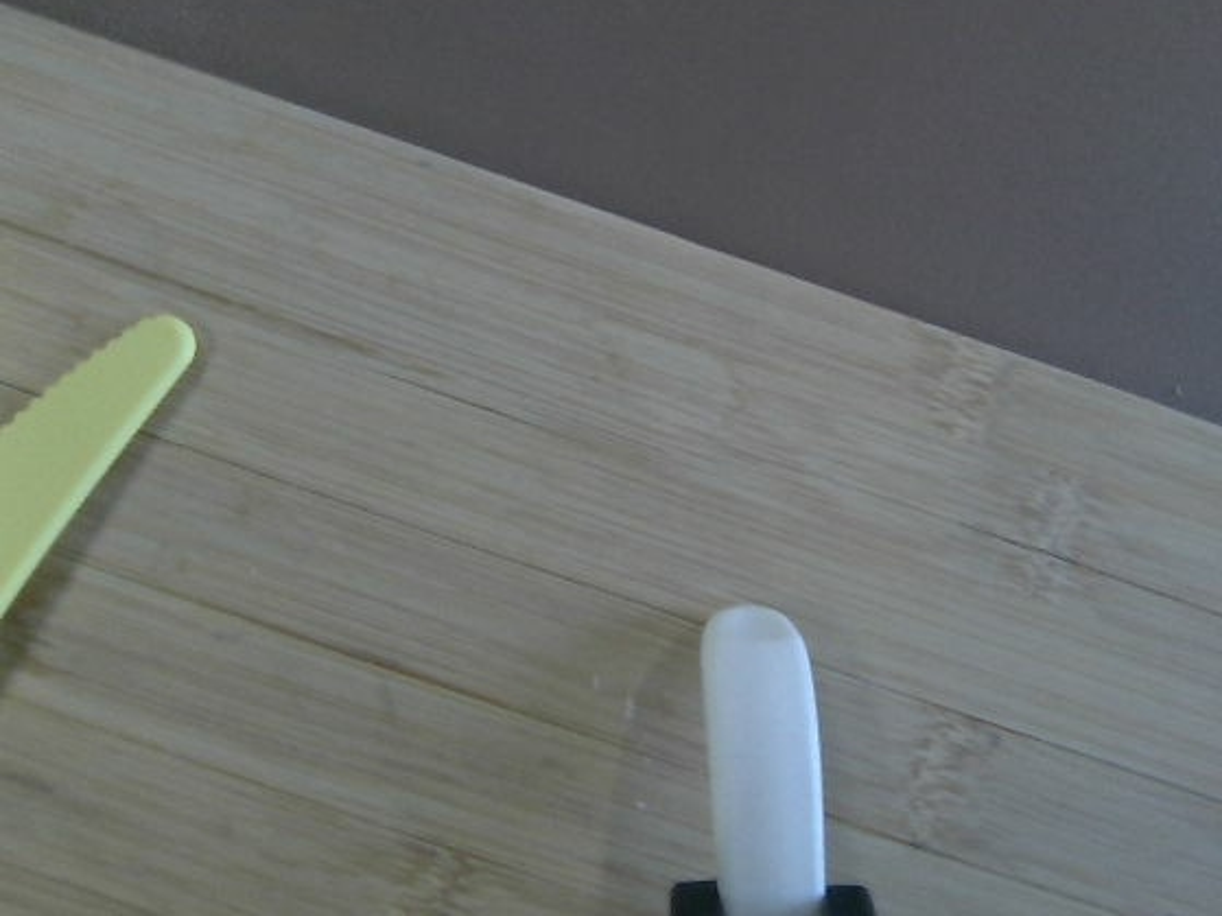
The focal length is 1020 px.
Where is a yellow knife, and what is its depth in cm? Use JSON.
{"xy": [60, 444], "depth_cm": 16.1}
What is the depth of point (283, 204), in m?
0.176
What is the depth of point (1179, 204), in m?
0.208
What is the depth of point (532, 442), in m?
0.172
